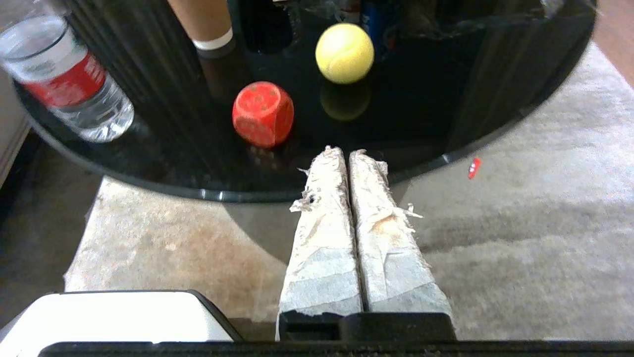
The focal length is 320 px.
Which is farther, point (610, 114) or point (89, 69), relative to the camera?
point (610, 114)

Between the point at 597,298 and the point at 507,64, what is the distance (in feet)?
1.837

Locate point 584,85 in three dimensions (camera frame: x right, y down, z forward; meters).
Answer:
(0.769, -0.275, 0.908)

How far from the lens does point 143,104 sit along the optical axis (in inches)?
15.74

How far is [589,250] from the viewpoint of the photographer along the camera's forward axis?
0.682 metres

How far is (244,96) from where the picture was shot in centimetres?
31.9

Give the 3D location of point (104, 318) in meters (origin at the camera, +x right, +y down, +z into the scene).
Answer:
(-0.319, 0.205, 0.471)

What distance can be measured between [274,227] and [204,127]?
1.412 feet

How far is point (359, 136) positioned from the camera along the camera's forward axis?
34.9 cm

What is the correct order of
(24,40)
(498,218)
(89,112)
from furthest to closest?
(498,218) → (89,112) → (24,40)

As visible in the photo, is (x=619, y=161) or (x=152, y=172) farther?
(x=619, y=161)

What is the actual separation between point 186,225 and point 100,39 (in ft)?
1.476

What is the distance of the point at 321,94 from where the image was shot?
1.268ft

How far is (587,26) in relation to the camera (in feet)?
1.356

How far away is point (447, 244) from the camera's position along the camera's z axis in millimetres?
710

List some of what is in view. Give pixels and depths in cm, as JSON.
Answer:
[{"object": "red label", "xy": [64, 84], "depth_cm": 30.0}, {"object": "round black table", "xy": [163, 173], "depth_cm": 34.2}, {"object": "tennis ball", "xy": [344, 53], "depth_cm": 34.1}, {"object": "red die", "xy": [263, 114], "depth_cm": 30.9}]

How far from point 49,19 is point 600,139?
111.1 cm

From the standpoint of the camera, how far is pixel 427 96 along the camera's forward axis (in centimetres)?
37.3
